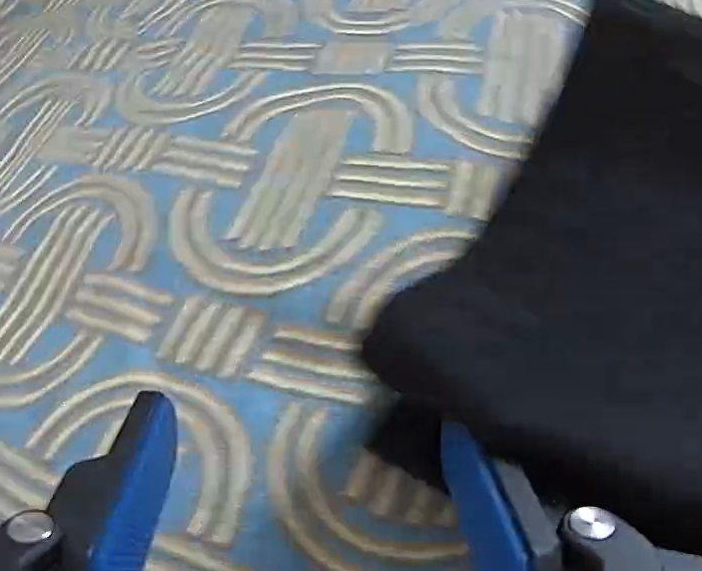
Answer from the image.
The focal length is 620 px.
Prompt: Please tell me the depth of the spot at pixel (33,429) as seen from the camera. Tell me briefly.
Response: Roughly 0.15 meters.

Prompt: What's the z-distance of the spot at pixel (69,430) from the camera? Tell me briefly.
Response: 0.14 meters from the camera.

Prompt: please estimate depth for the spot at pixel (153,276)
Answer in a sentence.
Response: I'd estimate 0.17 meters.

Prompt: the spot at pixel (138,252) further than 0.3 meters from cam
Response: No.

Prompt: Looking at this photo, would you say the spot at pixel (658,170) is nearer to the camera than the spot at pixel (82,540)?
Response: No.

Prompt: In the actual world, the spot at pixel (82,540) is how far from the spot at pixel (69,430)? Tell me briefly.
Response: Straight line: 0.08 meters.

Prompt: Give the depth of the spot at pixel (604,302) relative to the camera. Tell me briefly.
Response: About 0.13 meters from the camera.

